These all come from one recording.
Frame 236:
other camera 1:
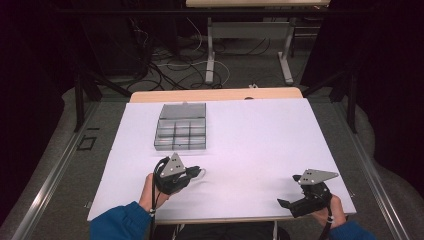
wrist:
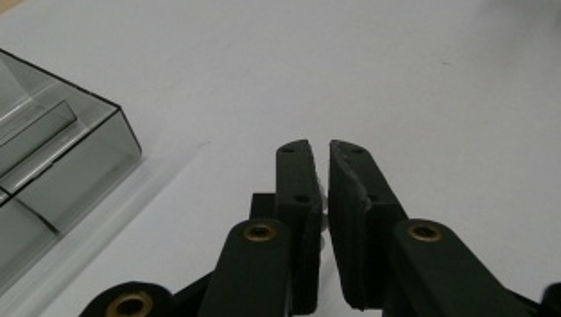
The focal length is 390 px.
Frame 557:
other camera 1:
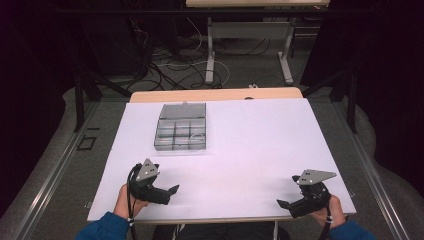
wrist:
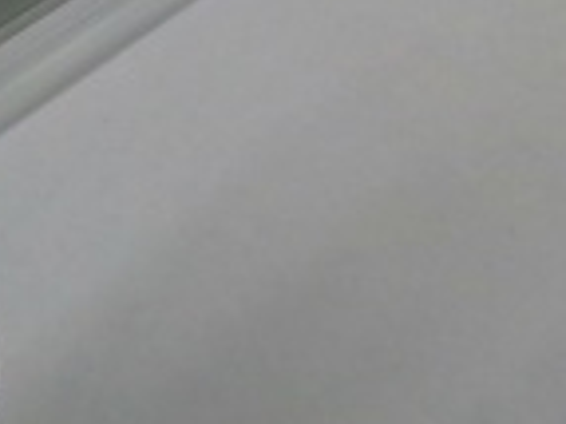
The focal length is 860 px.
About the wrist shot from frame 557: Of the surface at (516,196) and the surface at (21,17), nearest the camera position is the surface at (516,196).
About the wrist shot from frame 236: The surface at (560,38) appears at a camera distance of 10.9 inches.
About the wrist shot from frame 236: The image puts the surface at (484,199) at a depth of 7.8 inches.
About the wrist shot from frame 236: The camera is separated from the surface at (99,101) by 8.1 inches.
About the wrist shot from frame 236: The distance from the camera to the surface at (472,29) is 11.5 inches.
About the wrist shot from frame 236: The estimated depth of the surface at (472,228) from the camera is 7.4 inches.
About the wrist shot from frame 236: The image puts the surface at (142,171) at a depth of 9.0 inches.
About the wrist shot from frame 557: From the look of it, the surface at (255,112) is 7.8 inches from the camera.
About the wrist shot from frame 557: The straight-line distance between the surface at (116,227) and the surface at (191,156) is 0.9 inches.
